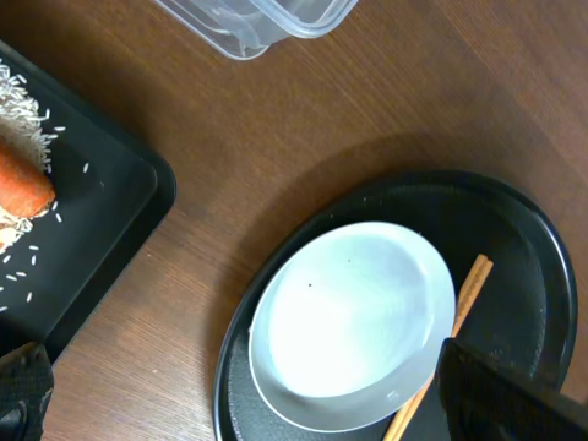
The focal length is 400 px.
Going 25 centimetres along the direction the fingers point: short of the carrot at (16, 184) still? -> no
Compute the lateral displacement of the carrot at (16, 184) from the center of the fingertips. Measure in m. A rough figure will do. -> left by 0.13 metres
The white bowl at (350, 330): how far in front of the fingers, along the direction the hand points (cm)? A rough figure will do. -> ~20 centimetres
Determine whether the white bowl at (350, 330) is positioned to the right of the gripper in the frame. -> yes
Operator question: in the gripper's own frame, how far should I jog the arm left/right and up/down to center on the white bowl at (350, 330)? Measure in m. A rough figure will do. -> right by 0.09 metres, down by 0.16 metres
